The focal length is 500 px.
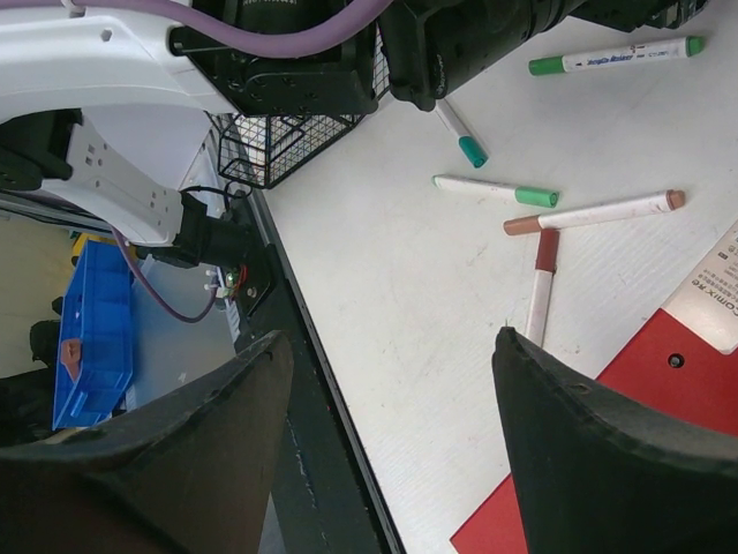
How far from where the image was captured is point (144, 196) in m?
0.52

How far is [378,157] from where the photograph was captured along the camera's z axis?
1.714 ft

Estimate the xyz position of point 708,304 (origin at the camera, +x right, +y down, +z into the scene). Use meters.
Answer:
(0.183, 0.015, 0.256)

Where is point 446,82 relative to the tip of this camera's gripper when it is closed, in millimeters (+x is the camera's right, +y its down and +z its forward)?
(28, -106, 71)

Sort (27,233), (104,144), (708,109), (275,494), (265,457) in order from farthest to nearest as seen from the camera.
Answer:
1. (27,233)
2. (275,494)
3. (104,144)
4. (708,109)
5. (265,457)

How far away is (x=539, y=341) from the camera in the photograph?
1.128 ft

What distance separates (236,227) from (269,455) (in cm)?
58.6

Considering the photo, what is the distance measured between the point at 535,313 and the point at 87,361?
0.81 metres

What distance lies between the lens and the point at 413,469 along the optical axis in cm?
40.9

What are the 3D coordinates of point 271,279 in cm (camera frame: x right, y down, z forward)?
(-11.9, 0.4, 62.5)

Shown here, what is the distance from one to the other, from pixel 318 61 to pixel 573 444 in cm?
18.8

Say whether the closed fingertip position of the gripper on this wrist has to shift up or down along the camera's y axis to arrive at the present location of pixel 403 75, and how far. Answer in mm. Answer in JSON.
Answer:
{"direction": "up", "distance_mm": 112}

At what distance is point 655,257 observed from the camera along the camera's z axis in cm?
29.9

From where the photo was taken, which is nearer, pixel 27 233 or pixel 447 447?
pixel 447 447

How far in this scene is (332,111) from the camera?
0.24 metres

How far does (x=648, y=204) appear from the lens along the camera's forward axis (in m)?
0.30

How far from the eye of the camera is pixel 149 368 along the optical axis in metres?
0.88

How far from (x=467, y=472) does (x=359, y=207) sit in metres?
0.29

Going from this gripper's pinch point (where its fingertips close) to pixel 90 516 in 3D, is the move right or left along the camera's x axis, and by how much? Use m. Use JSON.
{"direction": "left", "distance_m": 0.037}

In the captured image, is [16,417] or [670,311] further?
[16,417]

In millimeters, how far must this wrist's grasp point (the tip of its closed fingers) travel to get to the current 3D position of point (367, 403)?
331

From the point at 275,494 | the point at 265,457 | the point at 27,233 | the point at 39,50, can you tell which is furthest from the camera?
the point at 27,233

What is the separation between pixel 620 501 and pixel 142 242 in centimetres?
59.0

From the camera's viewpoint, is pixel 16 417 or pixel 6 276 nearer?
pixel 16 417

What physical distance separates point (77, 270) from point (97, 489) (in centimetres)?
117.6

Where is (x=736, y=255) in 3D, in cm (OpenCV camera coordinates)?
(19.4, -1.1, 25.0)

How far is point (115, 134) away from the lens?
0.83 metres
